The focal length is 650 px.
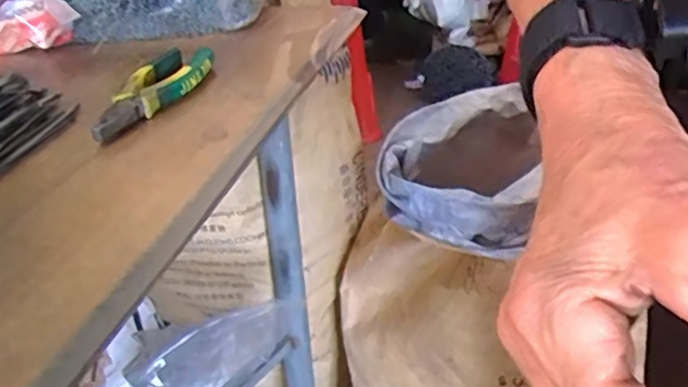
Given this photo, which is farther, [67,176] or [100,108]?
[100,108]

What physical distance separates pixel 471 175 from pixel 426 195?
0.31 metres

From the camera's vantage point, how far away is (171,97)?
1.621 feet

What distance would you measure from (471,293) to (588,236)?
0.61 metres

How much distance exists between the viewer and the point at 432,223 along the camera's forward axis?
723 mm

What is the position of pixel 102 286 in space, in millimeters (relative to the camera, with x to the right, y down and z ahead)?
(-112, 43, 299)

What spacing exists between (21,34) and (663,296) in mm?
639

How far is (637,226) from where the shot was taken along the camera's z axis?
184 millimetres

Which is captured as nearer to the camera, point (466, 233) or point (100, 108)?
point (100, 108)

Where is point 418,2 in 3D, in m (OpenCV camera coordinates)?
(0.249, -0.641, 2.211)

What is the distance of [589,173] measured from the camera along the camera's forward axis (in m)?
0.20

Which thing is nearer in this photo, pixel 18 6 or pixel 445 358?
pixel 18 6

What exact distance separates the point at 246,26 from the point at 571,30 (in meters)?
0.48

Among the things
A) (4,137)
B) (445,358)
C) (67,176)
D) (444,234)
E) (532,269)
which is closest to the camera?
(532,269)

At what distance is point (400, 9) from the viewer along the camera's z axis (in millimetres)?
2408

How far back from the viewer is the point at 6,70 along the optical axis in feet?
2.18

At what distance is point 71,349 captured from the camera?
263mm

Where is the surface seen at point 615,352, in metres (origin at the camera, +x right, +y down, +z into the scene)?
(0.072, 0.042, 0.178)

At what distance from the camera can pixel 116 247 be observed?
326 millimetres

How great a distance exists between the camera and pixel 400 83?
7.945ft

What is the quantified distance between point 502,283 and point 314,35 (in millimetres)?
366

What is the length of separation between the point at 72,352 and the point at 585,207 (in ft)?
0.66

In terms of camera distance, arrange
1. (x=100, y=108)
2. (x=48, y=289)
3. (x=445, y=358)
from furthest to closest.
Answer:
(x=445, y=358)
(x=100, y=108)
(x=48, y=289)
